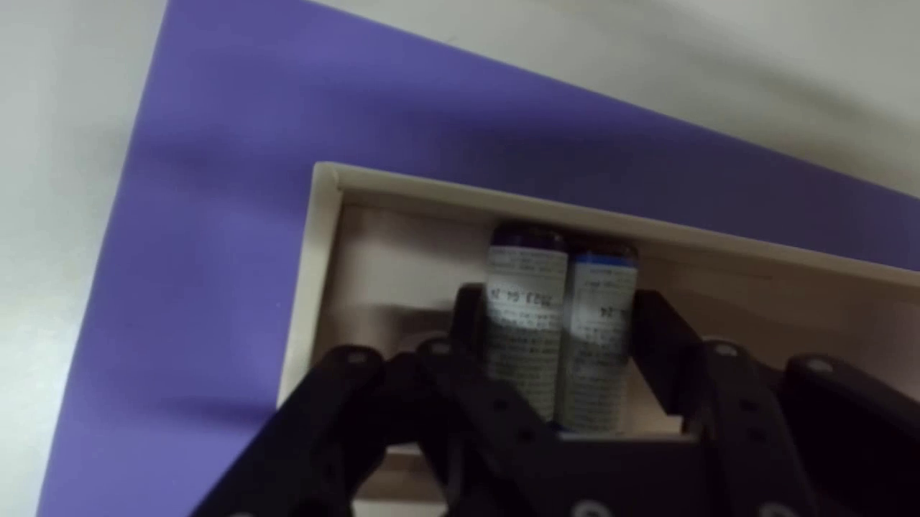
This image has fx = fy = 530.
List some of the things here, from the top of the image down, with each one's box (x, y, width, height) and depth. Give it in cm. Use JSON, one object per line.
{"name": "purple mat", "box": [40, 0, 880, 517], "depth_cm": 15.2}
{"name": "shallow wooden box", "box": [279, 163, 641, 337], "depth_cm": 16.1}

